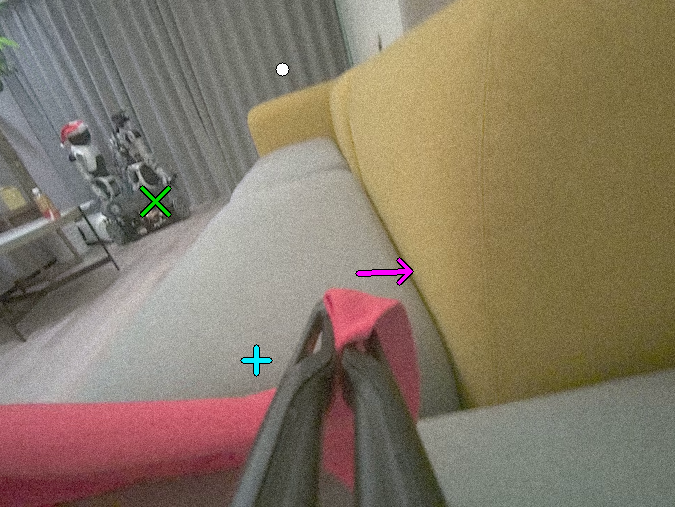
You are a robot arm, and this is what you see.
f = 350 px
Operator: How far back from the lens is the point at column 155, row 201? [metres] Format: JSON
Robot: {"estimate_m": 3.00}
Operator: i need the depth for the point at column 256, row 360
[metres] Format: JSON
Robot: {"estimate_m": 0.44}
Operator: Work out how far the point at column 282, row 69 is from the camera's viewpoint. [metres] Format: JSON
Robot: {"estimate_m": 3.19}
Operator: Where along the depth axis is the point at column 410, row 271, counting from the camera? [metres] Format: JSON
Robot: {"estimate_m": 0.61}
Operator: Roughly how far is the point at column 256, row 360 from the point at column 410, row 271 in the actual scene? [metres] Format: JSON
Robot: {"estimate_m": 0.31}
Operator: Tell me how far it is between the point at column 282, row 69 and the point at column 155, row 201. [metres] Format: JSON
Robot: {"estimate_m": 1.61}
